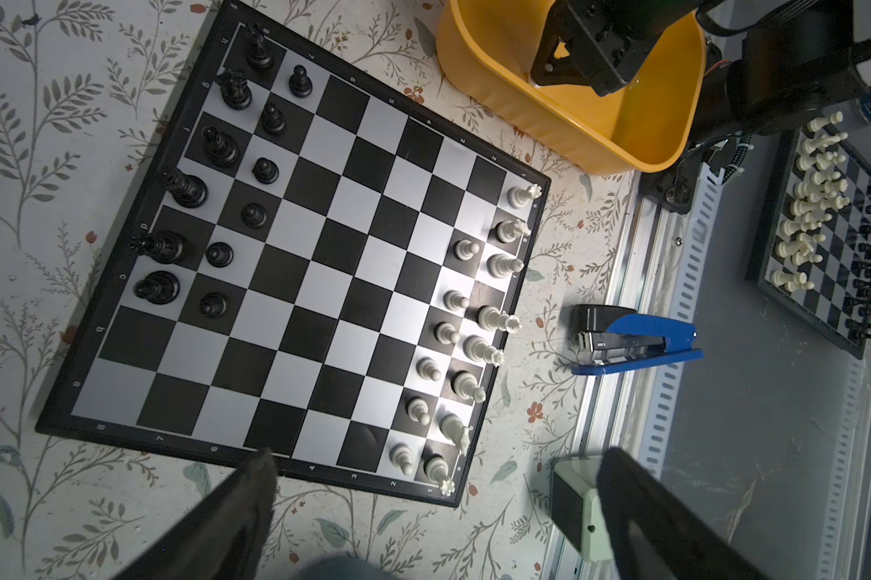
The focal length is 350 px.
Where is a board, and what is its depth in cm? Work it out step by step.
Position in the image: (295, 377)
Endpoints: (130, 211), (495, 369)
Size in the image = sqrt((495 - 130)^2 + (369 - 211)^2) = 398 px
Actual size: about 28.4 cm
Distance from the camera = focal length * actual size / size in the image = 350 * 28.4 / 398 = 25.0 cm
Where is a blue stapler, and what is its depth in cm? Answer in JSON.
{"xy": [629, 340], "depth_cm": 34.5}
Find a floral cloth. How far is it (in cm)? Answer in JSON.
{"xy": [70, 41], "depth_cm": 22.3}
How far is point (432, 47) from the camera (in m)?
0.306
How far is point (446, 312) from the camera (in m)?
0.289
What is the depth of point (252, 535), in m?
0.083
